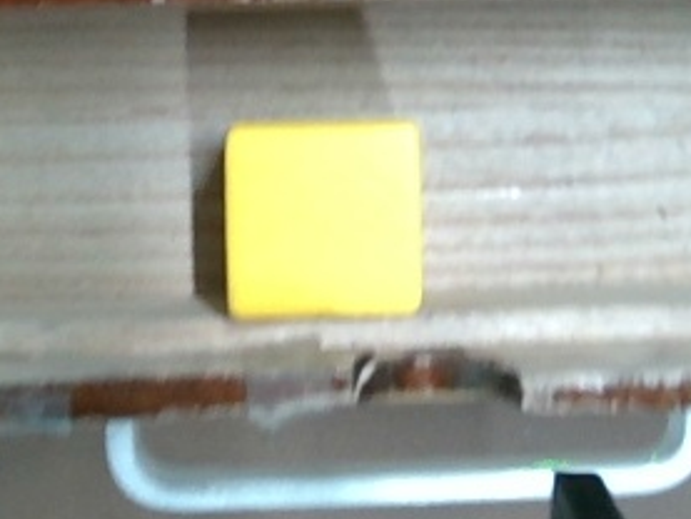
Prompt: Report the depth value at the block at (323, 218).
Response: Approximately 24.6 cm.

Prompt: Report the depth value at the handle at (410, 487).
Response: Approximately 29.0 cm.

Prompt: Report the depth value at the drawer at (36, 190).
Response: Approximately 28.6 cm.

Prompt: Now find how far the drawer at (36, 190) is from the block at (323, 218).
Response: That's roughly 9.5 cm.

